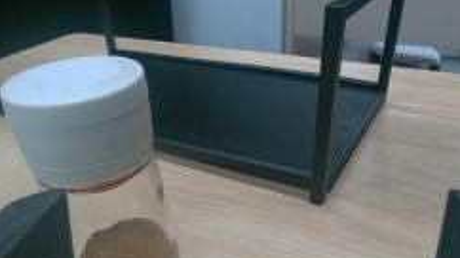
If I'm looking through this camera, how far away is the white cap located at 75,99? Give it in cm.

Around 15.8 centimeters.

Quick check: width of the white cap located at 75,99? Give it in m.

Around 0.056 meters.

